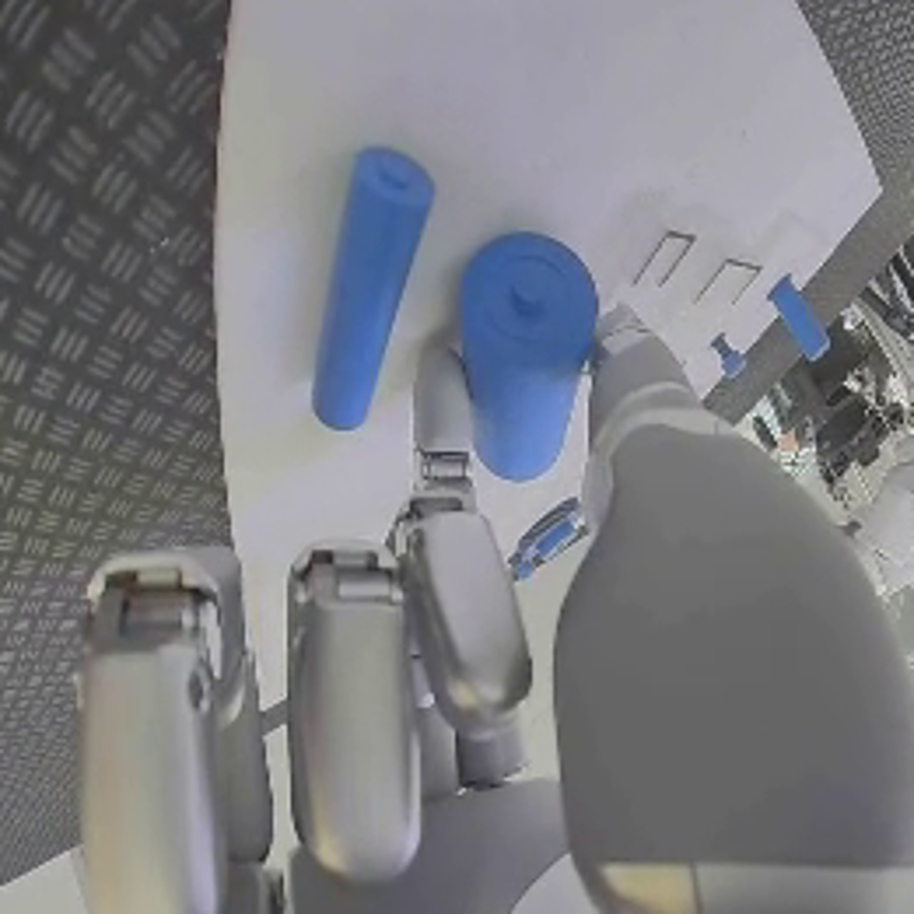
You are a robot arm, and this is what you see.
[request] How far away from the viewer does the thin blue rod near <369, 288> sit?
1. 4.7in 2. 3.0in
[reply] 2
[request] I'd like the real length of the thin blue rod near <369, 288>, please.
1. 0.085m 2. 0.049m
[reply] 2
